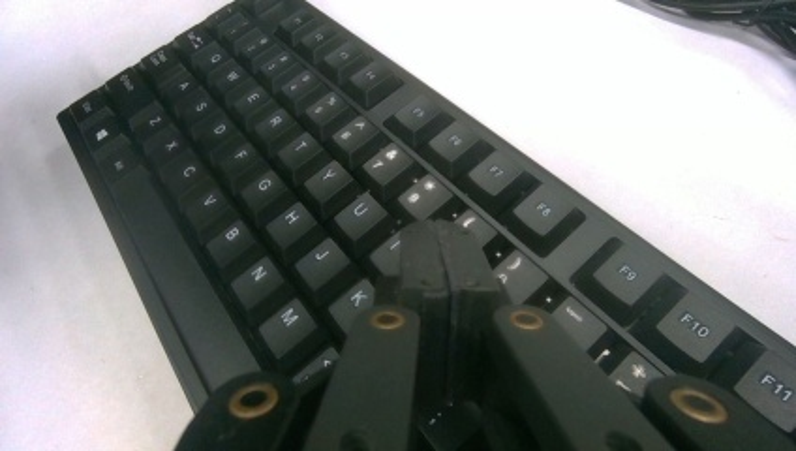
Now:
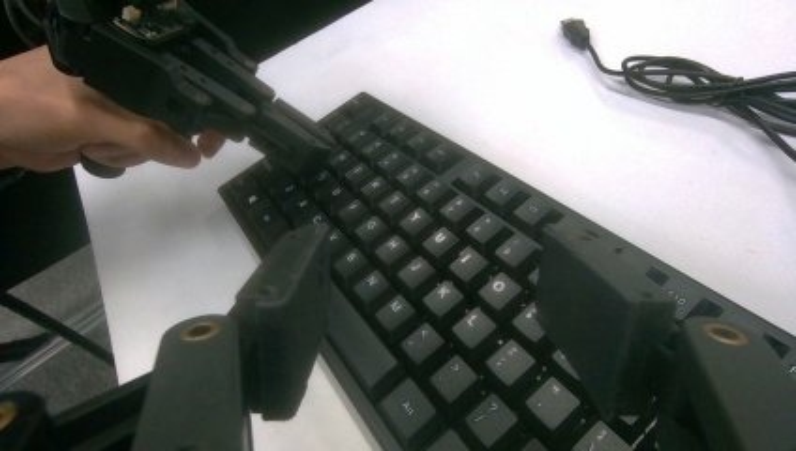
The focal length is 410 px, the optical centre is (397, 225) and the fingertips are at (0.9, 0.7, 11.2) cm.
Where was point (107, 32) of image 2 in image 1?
out of view
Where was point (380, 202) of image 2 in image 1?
[280, 148]
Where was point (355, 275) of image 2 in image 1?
[236, 262]
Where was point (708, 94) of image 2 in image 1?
[738, 8]
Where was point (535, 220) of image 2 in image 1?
[499, 189]
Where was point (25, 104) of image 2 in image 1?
out of view
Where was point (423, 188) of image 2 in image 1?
[342, 130]
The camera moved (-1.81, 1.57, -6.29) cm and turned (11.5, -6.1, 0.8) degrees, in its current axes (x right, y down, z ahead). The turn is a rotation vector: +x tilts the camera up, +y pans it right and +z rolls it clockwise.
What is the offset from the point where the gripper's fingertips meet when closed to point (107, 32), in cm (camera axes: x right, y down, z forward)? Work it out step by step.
Same point in image 1: out of view, so can't triangulate
Depth by eye: about 17.5 cm
Right of the camera = (x - centre x) * depth / focal length = (107 - 397) * 17.5 / 410 = -12.4 cm
Down from the camera = (y - centre y) * depth / focal length = (32 - 225) * 17.5 / 410 = -8.2 cm
Offset = (right, down, depth) - fingertips = (-12.4, -8.2, 17.5) - (0.9, 0.7, 11.2) = (-13.3, -8.9, 6.3) cm
Would closing now pinch that exact spot? no
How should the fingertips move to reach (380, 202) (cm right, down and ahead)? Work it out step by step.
Same point in image 1: (280, 148)
Lens distortion: small
Without the rotation = (280, 148) rotated by (-11.5, 6.1, -0.8) degrees = (327, 233)
Parallax in x = 327 - 380 = -53 px
Pixels from centre = 327 - 397 = -70 px
Depth = (focal length * move right - pixels from centre * move ahead) / parallax = (410 * (-1.81) - (-70) * (-6.29)) / (-53) = (-742.1 - 440.3) / (-53) = -1182.4 / (-53) = 22.3 cm
Right of the camera = (x - centre x) * depth / focal length = (380 - 397) * 22.3 / 410 = -0.9 cm
Down from the camera = (y - centre y) * depth / focal length = (202 - 225) * 22.3 / 410 = -1.3 cm
Offset = (right, down, depth) - fingertips = (-0.9, -1.3, 22.3) - (0.9, 0.7, 11.2) = (-1.8, -2.0, 11.1) cm
Would closing now pinch that exact spot? no
